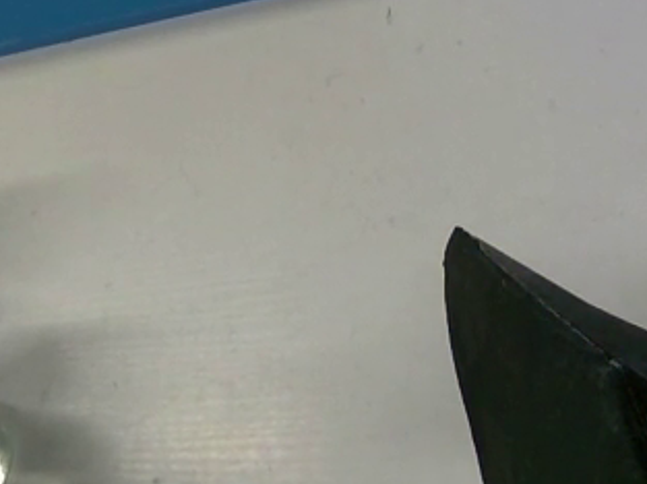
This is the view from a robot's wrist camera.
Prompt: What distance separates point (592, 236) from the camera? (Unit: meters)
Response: 0.378

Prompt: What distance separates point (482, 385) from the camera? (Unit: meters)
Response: 0.131

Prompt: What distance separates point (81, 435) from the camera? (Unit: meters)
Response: 0.390

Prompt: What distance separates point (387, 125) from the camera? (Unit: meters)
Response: 0.419

